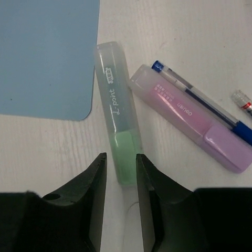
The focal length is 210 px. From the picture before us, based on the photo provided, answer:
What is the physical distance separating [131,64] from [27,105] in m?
0.100

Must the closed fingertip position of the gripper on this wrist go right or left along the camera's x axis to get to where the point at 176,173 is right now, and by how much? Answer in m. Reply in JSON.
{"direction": "right", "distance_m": 0.047}

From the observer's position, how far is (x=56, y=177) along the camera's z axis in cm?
18.3

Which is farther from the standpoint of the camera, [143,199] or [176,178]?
[176,178]

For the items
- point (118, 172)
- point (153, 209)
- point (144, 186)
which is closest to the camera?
point (153, 209)

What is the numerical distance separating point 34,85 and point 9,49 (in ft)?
0.130

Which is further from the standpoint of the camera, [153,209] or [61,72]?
[61,72]

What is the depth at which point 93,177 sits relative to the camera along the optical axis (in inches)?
3.87

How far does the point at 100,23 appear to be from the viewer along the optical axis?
17.7 cm

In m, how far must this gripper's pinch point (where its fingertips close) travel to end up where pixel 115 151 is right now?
0.019

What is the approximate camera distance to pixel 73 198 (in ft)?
0.238

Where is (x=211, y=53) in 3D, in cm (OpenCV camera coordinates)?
(7.2, -6.1, 17.3)

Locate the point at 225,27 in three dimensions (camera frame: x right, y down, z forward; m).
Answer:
(0.083, -0.083, 0.172)

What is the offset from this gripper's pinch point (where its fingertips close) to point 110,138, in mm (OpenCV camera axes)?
(-9, -14, 24)

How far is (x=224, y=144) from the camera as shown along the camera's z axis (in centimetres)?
15.9

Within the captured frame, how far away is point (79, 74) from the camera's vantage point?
0.179 metres

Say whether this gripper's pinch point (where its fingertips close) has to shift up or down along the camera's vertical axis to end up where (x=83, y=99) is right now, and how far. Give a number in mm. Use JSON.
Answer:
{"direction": "up", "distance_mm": 47}

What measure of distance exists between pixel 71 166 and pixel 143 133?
0.230 ft

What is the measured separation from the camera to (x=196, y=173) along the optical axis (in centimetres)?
17.7

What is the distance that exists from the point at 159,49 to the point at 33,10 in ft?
0.380

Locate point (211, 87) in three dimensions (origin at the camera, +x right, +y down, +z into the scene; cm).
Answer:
(7.2, -3.2, 17.4)

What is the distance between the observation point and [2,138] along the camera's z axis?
0.185 meters

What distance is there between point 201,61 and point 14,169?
0.625 ft

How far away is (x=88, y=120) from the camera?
0.591 feet

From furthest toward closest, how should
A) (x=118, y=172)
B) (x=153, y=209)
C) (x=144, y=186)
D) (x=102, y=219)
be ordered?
1. (x=118, y=172)
2. (x=102, y=219)
3. (x=144, y=186)
4. (x=153, y=209)

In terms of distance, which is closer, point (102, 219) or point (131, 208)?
point (102, 219)

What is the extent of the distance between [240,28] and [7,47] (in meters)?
0.202
